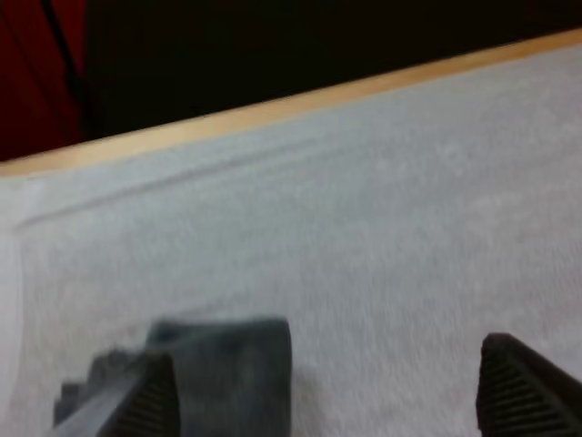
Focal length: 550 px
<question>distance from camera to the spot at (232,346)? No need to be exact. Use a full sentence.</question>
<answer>Looking through the camera, the spot at (232,346) is about 42 centimeters away.</answer>
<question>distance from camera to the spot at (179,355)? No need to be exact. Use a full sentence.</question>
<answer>Looking through the camera, the spot at (179,355) is about 42 centimeters away.</answer>
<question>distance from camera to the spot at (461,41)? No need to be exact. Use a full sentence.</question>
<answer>Looking through the camera, the spot at (461,41) is about 95 centimeters away.</answer>
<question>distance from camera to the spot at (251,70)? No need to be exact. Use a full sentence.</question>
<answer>Looking through the camera, the spot at (251,70) is about 102 centimeters away.</answer>
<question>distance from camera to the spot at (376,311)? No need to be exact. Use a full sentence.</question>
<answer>Looking through the camera, the spot at (376,311) is about 48 centimeters away.</answer>
